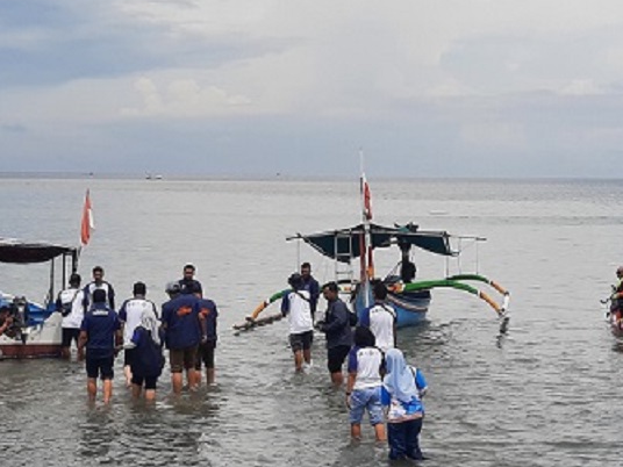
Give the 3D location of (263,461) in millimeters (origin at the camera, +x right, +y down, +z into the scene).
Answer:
(-600, 2845, 15159)

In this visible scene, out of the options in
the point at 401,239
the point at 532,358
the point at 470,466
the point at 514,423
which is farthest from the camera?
the point at 401,239

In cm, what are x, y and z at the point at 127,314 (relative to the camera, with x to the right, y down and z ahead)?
(-272, 119, 1795)

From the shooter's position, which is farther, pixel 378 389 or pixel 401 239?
pixel 401 239

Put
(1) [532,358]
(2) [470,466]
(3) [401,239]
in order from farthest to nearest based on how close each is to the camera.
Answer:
(3) [401,239] → (1) [532,358] → (2) [470,466]

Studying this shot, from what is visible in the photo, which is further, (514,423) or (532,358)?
(532,358)

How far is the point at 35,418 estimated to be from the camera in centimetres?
1750

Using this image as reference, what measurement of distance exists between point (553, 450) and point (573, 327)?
16.2m

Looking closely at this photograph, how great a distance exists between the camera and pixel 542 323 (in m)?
32.8

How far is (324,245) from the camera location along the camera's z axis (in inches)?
1223

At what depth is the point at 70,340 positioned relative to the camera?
75.6 ft

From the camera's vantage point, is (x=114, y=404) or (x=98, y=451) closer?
(x=98, y=451)

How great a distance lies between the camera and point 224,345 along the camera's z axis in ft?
87.4

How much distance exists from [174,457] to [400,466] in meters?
2.83

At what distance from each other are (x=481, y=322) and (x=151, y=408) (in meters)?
16.6

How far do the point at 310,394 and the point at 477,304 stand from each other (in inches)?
742

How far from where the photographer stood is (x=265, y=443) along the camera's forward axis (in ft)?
53.1

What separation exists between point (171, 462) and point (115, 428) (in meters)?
2.17

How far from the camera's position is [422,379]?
1447 centimetres

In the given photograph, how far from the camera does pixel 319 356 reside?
2509 centimetres

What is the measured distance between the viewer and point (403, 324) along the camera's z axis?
103 ft

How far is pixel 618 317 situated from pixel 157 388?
48.4 feet

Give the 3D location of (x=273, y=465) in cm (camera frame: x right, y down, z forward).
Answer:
(-46, 286, 1499)
